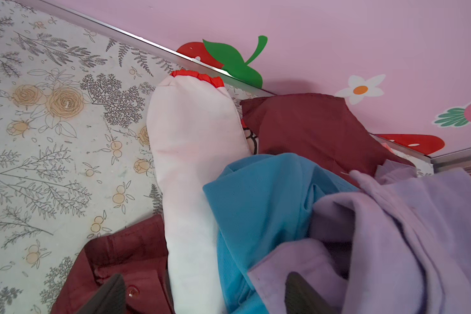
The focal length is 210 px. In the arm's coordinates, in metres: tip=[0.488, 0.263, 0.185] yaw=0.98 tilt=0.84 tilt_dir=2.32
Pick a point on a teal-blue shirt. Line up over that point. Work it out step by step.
Teal-blue shirt: pixel (261, 202)
Spot straight below the gripper: (173, 266)
Gap right in the picture ≈ 0.065 m
Gap up in the picture ≈ 0.048 m
Picture right, in the arm's axes = (cos(yaw), sin(yaw)) = (cos(0.98), sin(0.98)) = (0.557, 0.830)
Picture up, in the arm's axes = (-sin(yaw), cos(yaw)) = (-0.830, 0.557)
Move = gap right * picture right + gap up * picture up = 0.065 * (0.557, 0.830) + 0.048 * (-0.830, 0.557) = (-0.004, 0.081) m
Target = tip + move = (0.488, 0.263) + (-0.004, 0.081) = (0.484, 0.344) m
Length of the move = sqrt((-0.004)^2 + 0.081^2) = 0.081 m
Lined up to begin with (within 0.02 m)? 0.081 >= 0.02, so no
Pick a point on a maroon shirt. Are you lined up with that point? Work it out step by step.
Maroon shirt: pixel (317, 126)
Spot straight below the gripper: (173, 266)
Gap right in the picture ≈ 0.154 m
Gap up in the picture ≈ 0.135 m
Picture right, in the arm's axes = (cos(yaw), sin(yaw)) = (cos(0.98), sin(0.98)) = (0.557, 0.830)
Picture up, in the arm's axes = (-sin(yaw), cos(yaw)) = (-0.830, 0.557)
Move = gap right * picture right + gap up * picture up = 0.154 * (0.557, 0.830) + 0.135 * (-0.830, 0.557) = (-0.026, 0.203) m
Target = tip + move = (0.488, 0.263) + (-0.026, 0.203) = (0.462, 0.466) m
Length of the move = sqrt((-0.026)^2 + 0.203^2) = 0.205 m
Lined up (within 0.02 m)? 0.205 >= 0.02, so no
